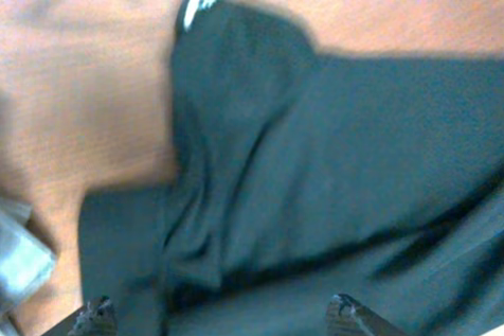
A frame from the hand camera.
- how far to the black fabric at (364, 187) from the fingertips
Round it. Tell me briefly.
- Looks like 26 centimeters.
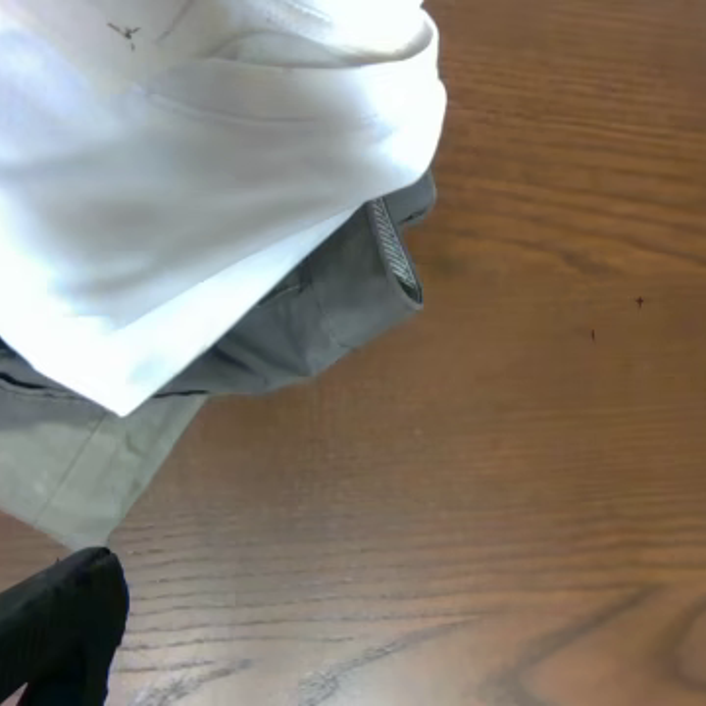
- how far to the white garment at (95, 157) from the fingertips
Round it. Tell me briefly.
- Looks like 16 centimeters.
